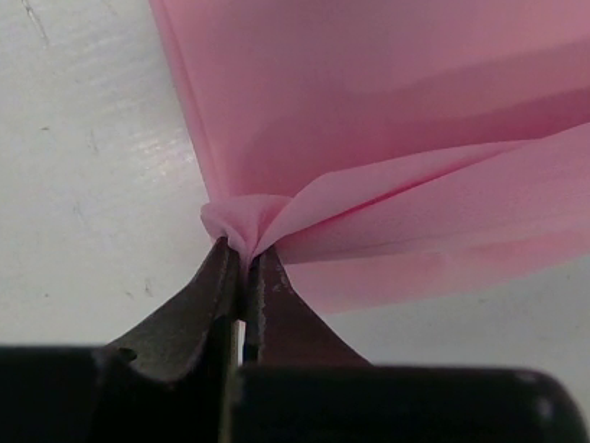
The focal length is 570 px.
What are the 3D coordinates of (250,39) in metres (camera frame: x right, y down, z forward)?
(-0.014, -0.055, 0.167)

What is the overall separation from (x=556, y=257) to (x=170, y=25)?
0.540 feet

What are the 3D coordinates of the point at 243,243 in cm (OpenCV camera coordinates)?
(-1.3, 0.5, 13.9)

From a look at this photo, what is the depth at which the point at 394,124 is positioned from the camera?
186 mm

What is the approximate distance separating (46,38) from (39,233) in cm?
7.0

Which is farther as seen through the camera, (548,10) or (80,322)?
(80,322)

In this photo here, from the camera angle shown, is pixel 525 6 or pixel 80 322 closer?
pixel 525 6

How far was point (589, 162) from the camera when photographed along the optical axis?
0.198m

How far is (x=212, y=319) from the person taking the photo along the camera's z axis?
0.300 feet

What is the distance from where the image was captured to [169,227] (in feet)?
0.653

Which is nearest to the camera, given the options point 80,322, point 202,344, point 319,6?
point 202,344

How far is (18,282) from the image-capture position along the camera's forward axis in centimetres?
20.6

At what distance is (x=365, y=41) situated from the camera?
0.558 feet

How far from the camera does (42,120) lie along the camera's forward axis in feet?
0.573

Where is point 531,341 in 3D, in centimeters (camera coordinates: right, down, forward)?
(9.9, 5.0, 24.3)

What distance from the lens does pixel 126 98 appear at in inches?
6.83

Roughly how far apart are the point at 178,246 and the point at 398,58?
0.328 feet

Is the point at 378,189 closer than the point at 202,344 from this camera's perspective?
No

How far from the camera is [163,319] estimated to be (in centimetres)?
9.1

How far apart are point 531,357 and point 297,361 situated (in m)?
0.205

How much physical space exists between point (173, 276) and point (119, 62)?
3.21 inches

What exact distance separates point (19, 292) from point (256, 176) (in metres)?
0.101

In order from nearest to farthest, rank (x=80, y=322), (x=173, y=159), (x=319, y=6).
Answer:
(x=319, y=6) < (x=173, y=159) < (x=80, y=322)
